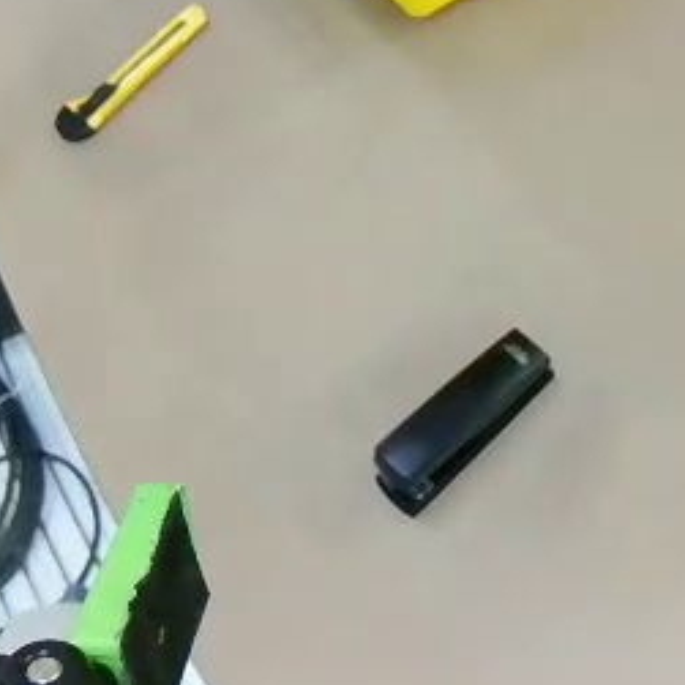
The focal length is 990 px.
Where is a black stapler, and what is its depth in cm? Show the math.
Pixel: (462, 421)
Endpoints: (384, 493), (534, 342)
Span in pixels = sqrt((534 - 384)^2 + (493 - 342)^2) = 213 px
True span ≈ 11.8 cm
Depth = focal length * true span / span in pixels = 990 * 11.8 / 213 = 54.8 cm
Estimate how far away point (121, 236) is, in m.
0.662
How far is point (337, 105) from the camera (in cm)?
69.5
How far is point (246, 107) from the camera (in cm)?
70.3
